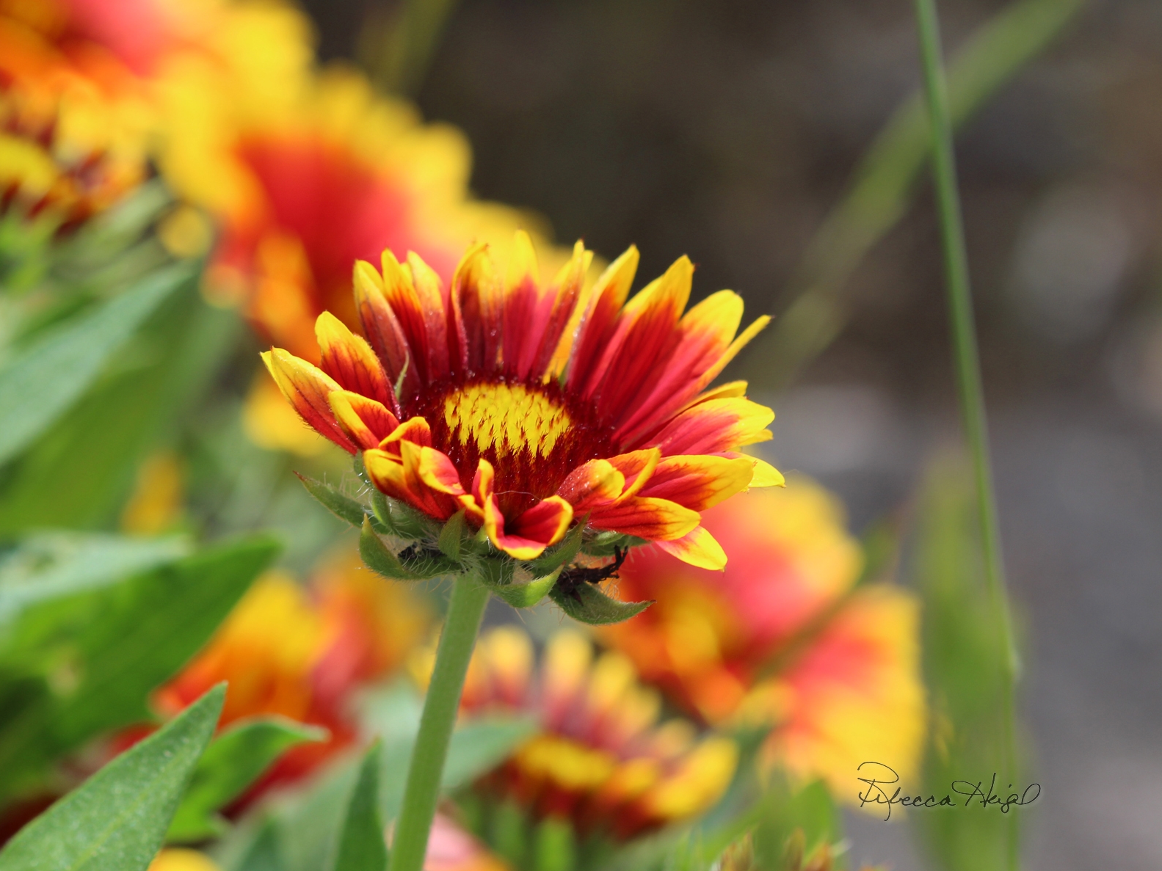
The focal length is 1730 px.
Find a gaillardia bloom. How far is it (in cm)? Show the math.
Pixel: (538, 399)
Edge pixels: (263, 356), (766, 437)
Size in the image = √((766 − 263)² + (437 − 356)²) = 509 px
Actual size ≈ 5.9 cm
Distance = focal length × actual size / size in the image = 1730 × 5.9 / 509 = 20.1 cm
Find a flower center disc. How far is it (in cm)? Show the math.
Pixel: (506, 419)
Edge pixels: (443, 410), (569, 428)
Size in the image = √((569 − 443)² + (428 − 410)²) = 127 px
Actual size ≈ 1.5 cm
Distance = focal length × actual size / size in the image = 1730 × 1.5 / 127 = 20.4 cm
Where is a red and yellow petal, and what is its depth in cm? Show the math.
Pixel: (598, 318)
Edge pixels: (570, 389), (631, 246)
Size in the image = √((631 − 570)² + (389 − 246)²) = 155 px
Actual size ≈ 1.8 cm
Distance = focal length × actual size / size in the image = 1730 × 1.8 / 155 = 20.1 cm
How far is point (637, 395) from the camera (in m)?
0.21
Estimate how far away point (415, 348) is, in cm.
20.7
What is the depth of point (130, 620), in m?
0.27
